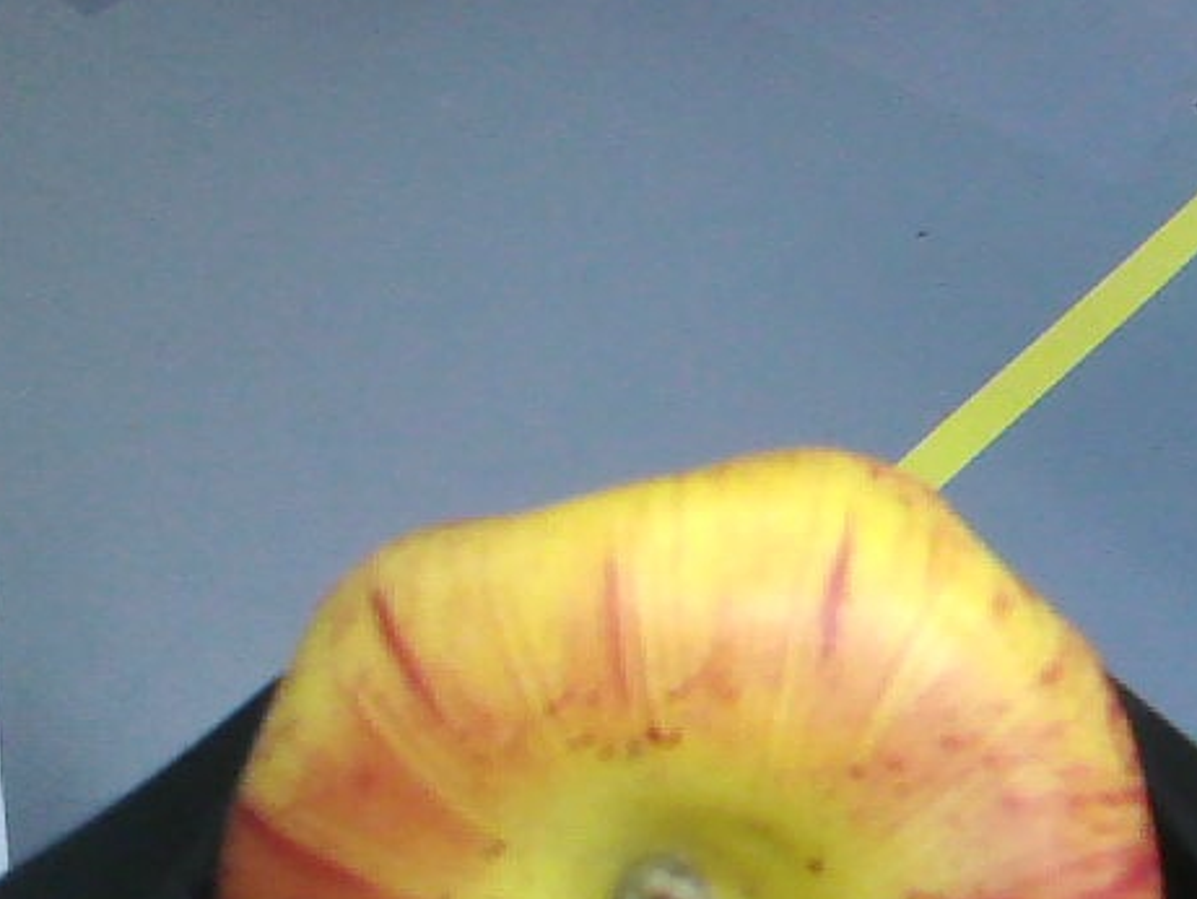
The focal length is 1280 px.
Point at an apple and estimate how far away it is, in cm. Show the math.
Pixel: (702, 780)
Opposite edges: (245, 771), (1138, 771)
Apparent span = 1138 - 245 = 893 px
True span ≈ 6.1 cm
Distance = focal length × true span / apparent span = 1280 × 6.1 / 893 = 8.7 cm
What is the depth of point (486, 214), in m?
1.69
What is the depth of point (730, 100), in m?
1.78
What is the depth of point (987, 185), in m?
1.60
